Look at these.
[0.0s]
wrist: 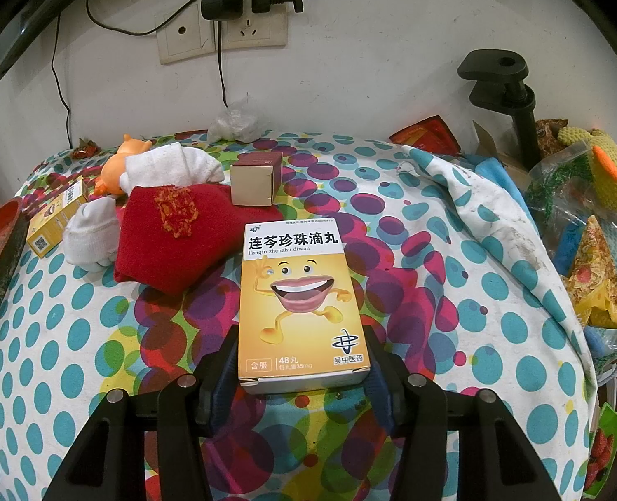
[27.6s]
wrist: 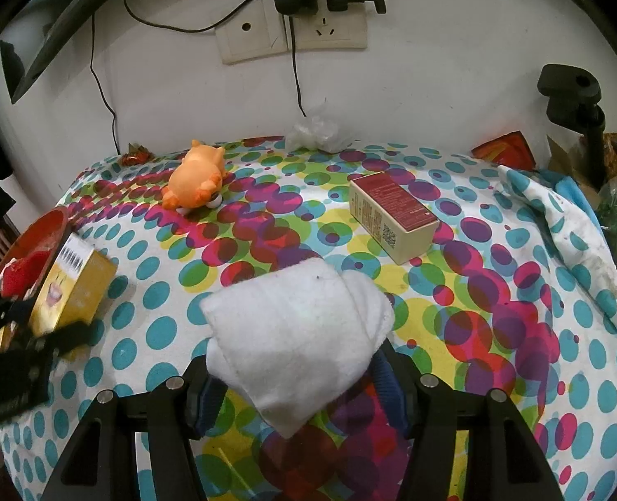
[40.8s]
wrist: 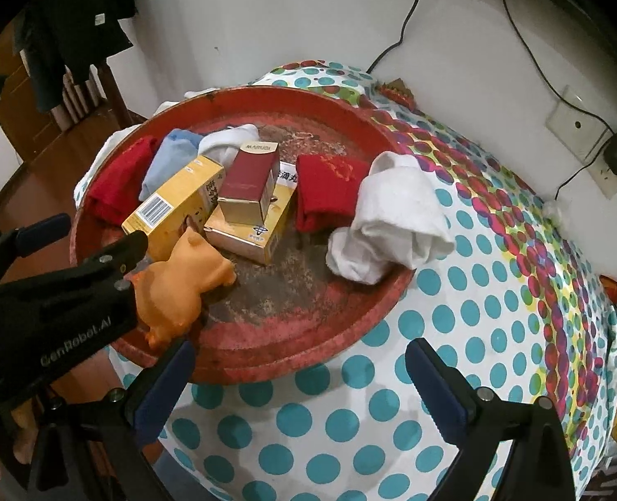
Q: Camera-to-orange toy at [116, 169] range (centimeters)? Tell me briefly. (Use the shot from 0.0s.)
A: I'd say 18 centimeters.
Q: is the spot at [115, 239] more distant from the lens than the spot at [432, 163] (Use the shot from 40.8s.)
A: No
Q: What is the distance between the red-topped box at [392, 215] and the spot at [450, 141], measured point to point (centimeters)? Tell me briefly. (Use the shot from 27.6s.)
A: The distance is about 19 centimeters.
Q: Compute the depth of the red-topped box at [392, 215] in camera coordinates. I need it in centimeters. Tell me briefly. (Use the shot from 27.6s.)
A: Depth: 14 centimeters.
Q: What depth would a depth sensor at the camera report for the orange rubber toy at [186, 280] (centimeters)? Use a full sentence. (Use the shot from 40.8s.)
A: The camera is 16 centimeters from the orange rubber toy at [186, 280].
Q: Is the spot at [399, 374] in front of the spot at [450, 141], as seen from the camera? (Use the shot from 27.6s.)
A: Yes
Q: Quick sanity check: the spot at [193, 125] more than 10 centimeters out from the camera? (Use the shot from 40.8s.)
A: Yes
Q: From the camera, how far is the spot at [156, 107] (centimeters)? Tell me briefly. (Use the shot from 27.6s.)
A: Depth: 29 centimeters.
